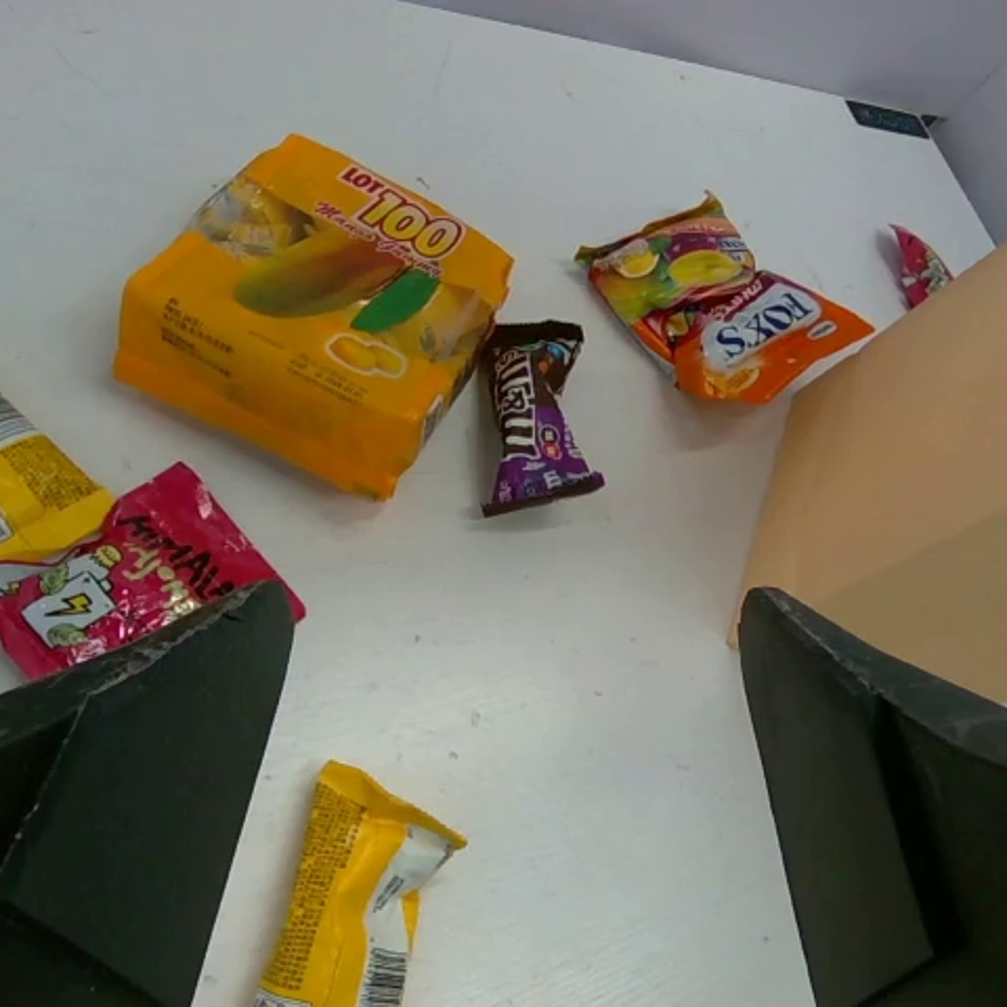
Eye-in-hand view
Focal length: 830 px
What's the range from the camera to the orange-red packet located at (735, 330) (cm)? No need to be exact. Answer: about 50 cm
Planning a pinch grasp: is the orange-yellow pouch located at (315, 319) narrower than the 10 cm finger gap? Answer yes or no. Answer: no
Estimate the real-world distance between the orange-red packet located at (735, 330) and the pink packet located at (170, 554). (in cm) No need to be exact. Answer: about 34 cm
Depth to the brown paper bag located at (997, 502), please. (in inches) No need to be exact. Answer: about 13 in
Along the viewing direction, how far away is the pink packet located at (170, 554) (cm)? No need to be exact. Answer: about 34 cm
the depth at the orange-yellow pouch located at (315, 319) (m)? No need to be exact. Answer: about 0.36 m
